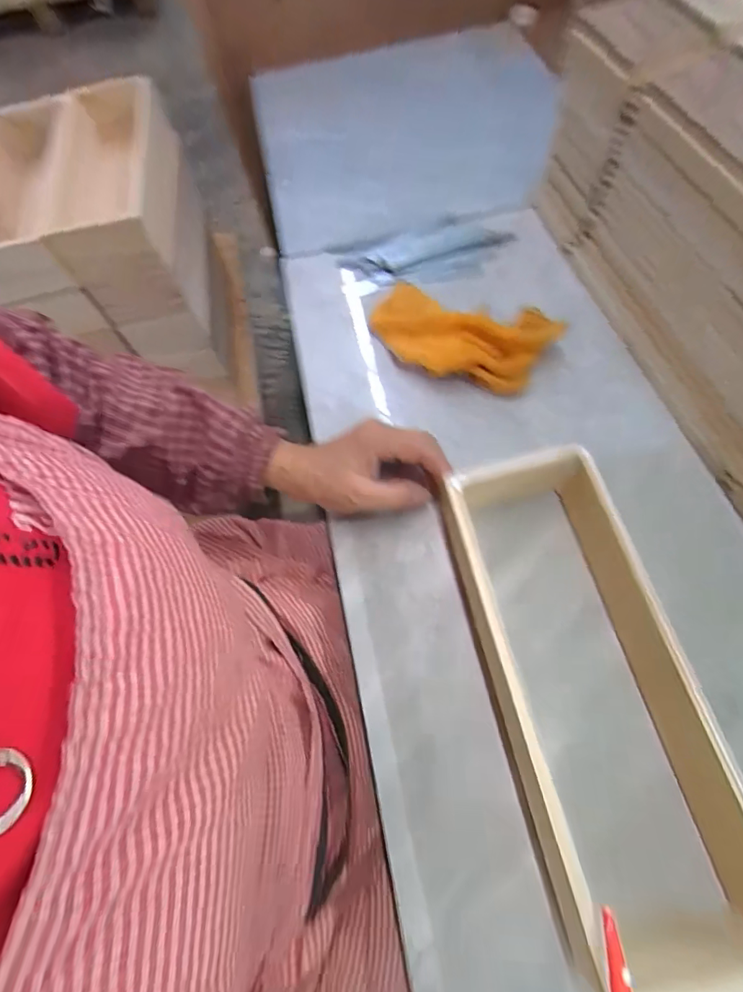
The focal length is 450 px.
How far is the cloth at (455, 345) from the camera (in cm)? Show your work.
Edge pixels: (371, 310), (541, 358)
True span ≈ 16.6 cm
Apparent span = sqrt((541 - 371)^2 + (358 - 310)^2) = 177 px
Depth = focal length * true span / apparent span = 450 * 16.6 / 177 = 42.2 cm
